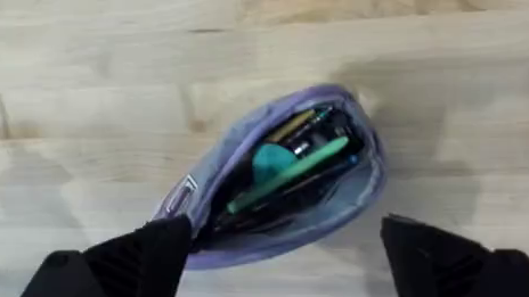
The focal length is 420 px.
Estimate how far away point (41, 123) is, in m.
0.410
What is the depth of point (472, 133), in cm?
35.9
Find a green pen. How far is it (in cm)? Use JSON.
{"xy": [333, 147], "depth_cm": 32.9}
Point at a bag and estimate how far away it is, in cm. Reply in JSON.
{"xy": [239, 248], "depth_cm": 30.9}
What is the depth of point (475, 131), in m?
0.358
